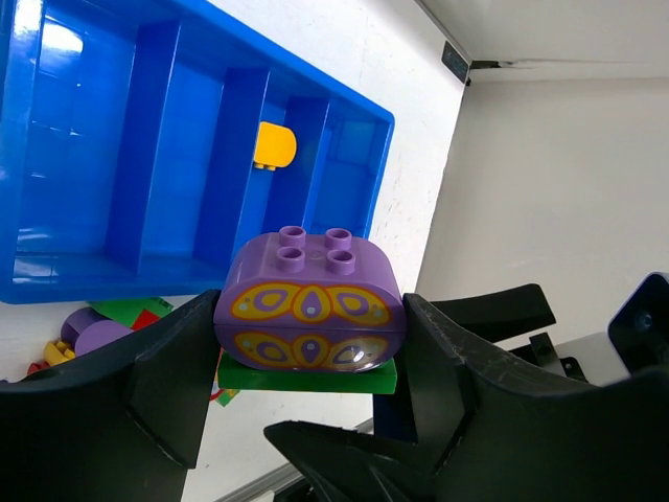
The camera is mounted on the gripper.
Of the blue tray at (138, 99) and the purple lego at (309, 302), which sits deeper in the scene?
the blue tray

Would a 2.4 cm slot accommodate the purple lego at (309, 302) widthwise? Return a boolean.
false

